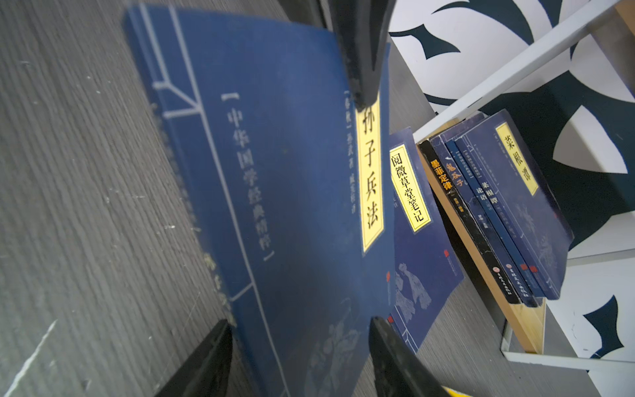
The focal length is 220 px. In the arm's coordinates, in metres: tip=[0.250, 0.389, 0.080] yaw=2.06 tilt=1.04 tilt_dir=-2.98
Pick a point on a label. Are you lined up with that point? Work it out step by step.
Label: at (369, 179)
Where the gripper would land if lowered vertically: (300, 327)
Gap right in the image ≈ 0.032 m
Gap up in the image ≈ 0.068 m
Image right, in the arm's axes = (cos(yaw), sin(yaw)) = (cos(2.06), sin(2.06)) = (-0.470, 0.883)
Image up, in the arm's axes = (-sin(yaw), cos(yaw)) = (-0.883, -0.470)
Move = gap right × image right + gap up × image up = 0.032 × (-0.470, 0.883) + 0.068 × (-0.883, -0.470) = (-0.075, -0.004) m
Goal = tip + move = (0.250, 0.389) + (-0.075, -0.004) = (0.175, 0.385) m
Distance to move = √((-0.075)² + (-0.004)²) = 0.075 m
Lined up (within 0.02 m)? 0.075 ≥ 0.02, so no
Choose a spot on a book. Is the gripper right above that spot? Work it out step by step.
Book: at (275, 206)
Where the gripper would land if lowered vertically: (300, 327)
Gap right in the image ≈ -0.027 m
Gap up in the image ≈ 0.035 m
Image right, in the arm's axes = (cos(yaw), sin(yaw)) = (cos(2.06), sin(2.06)) = (-0.470, 0.883)
Image up, in the arm's axes = (-sin(yaw), cos(yaw)) = (-0.883, -0.470)
Move = gap right × image right + gap up × image up = -0.027 × (-0.470, 0.883) + 0.035 × (-0.883, -0.470) = (-0.018, -0.040) m
Goal = tip + move = (0.250, 0.389) + (-0.018, -0.040) = (0.232, 0.349) m
Distance to move = √((-0.018)² + (-0.040)²) = 0.044 m
Lined up (within 0.02 m)? 0.044 ≥ 0.02, so no
